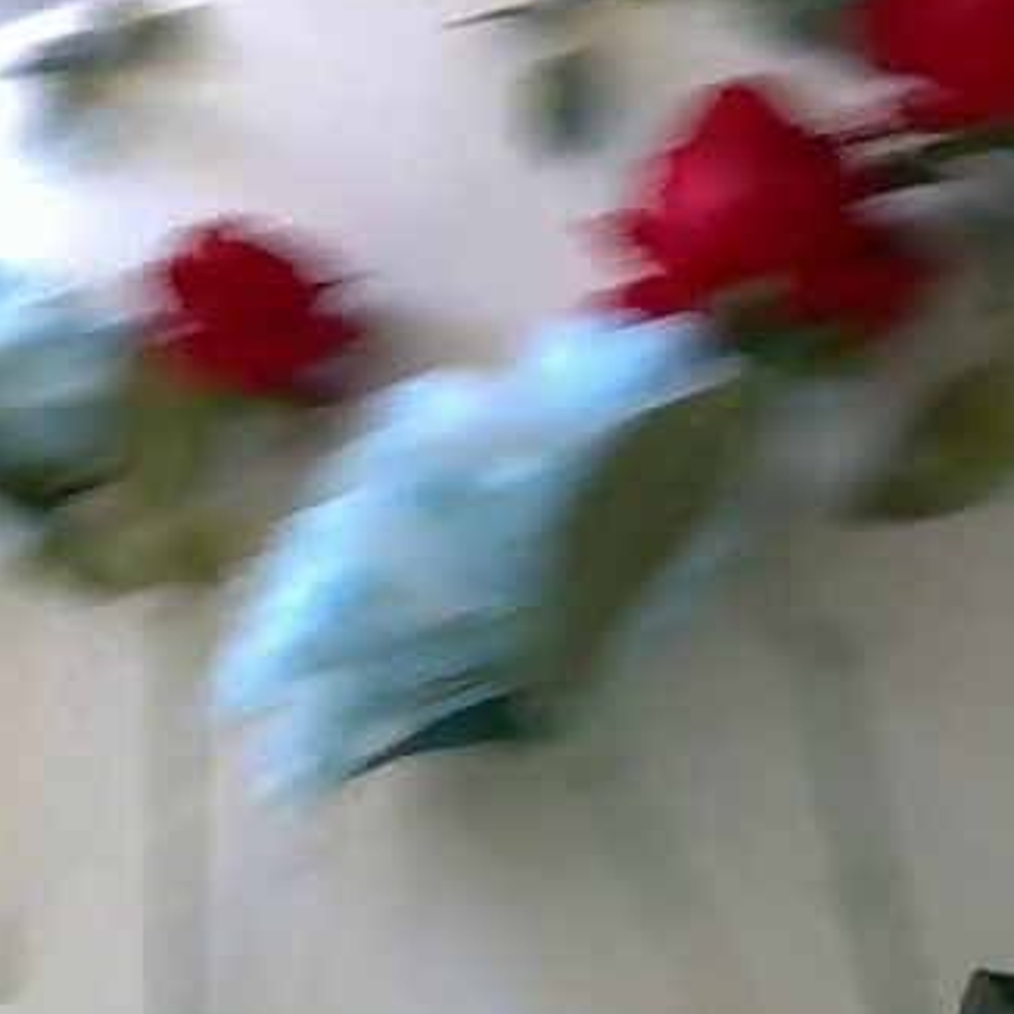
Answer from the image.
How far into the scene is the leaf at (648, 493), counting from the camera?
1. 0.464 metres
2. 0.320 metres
2.
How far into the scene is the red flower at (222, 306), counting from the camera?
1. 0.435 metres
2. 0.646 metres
1.
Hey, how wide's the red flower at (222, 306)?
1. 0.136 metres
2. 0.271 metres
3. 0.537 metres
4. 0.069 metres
4.
